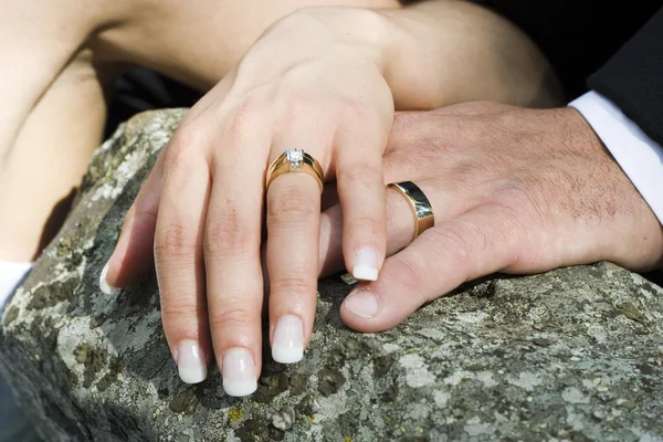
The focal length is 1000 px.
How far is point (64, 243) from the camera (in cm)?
48.8
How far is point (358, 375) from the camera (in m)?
0.357
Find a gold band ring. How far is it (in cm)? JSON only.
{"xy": [295, 166], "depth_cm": 38.4}
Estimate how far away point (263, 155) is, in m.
0.396
